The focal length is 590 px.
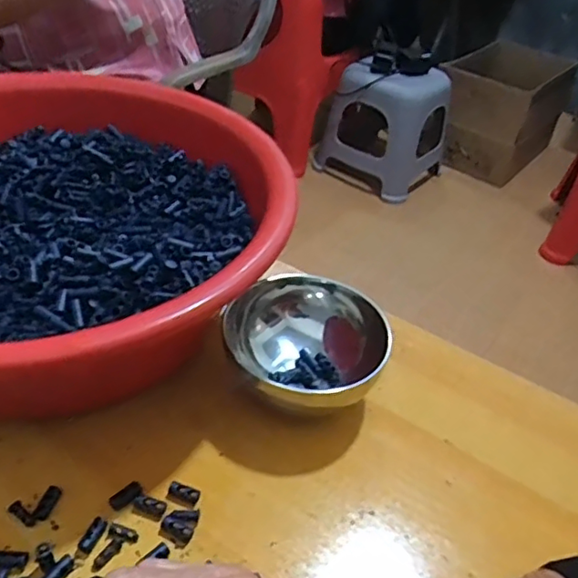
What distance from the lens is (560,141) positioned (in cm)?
196.1

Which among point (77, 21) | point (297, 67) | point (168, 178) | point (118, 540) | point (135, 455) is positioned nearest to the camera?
point (118, 540)

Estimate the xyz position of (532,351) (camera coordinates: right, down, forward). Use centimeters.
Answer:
(62.7, 16.1, 151.6)

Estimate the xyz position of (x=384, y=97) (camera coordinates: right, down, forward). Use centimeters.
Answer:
(24.8, -50.0, 153.6)

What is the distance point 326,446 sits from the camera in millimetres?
392

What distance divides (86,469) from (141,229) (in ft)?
0.54

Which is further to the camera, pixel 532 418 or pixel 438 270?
pixel 438 270

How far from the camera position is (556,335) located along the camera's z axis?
147.7cm

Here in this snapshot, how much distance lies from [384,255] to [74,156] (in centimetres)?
126.2

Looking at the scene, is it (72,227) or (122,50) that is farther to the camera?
(122,50)

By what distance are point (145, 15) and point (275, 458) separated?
735mm

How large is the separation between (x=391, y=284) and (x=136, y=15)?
3.363 feet

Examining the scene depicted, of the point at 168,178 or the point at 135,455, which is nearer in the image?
the point at 135,455

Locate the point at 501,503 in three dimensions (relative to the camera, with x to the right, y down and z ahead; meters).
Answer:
(0.133, 0.134, 0.367)

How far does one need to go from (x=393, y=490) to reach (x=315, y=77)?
1385mm

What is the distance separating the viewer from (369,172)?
5.323 feet

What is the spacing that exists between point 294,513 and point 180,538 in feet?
0.22

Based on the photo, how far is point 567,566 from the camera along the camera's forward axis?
0.933ft

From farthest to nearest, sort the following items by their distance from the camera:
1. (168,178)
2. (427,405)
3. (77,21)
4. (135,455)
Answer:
(77,21) > (168,178) > (427,405) > (135,455)

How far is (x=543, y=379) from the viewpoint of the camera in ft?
4.98

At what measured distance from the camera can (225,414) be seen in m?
0.40

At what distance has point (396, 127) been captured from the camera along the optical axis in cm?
157.7

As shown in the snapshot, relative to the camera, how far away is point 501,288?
1543 millimetres
